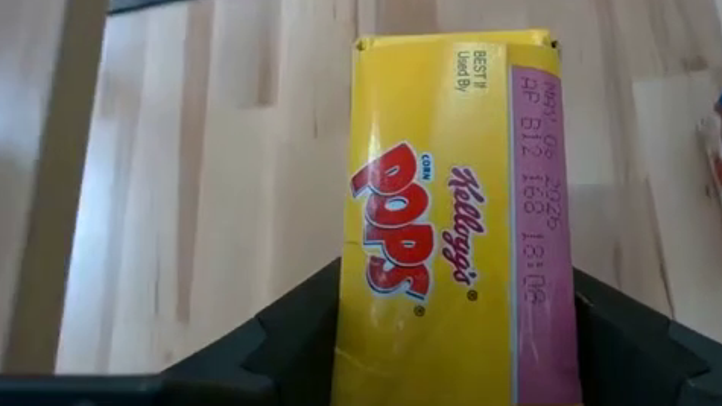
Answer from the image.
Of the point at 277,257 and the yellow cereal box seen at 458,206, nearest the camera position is the yellow cereal box seen at 458,206.
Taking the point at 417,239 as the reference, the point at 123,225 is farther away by 20cm.
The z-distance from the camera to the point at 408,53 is 9cm.
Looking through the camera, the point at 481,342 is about 8cm away.
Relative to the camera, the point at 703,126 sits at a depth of 20cm.
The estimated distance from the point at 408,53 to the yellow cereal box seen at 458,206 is 3cm.
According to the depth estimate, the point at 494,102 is 8cm from the camera.
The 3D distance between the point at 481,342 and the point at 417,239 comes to 2cm.
